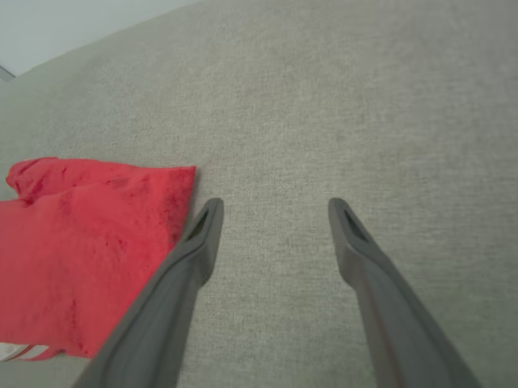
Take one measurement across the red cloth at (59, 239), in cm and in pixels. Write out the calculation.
Physical size ~ 15.1 cm
Edge pixels: (43, 344), (72, 159)
Apparent size = sqrt((72 - 43)**2 + (344 - 159)**2) = 187 px
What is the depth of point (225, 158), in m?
0.205
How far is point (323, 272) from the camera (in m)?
0.155
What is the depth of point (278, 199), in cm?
17.9
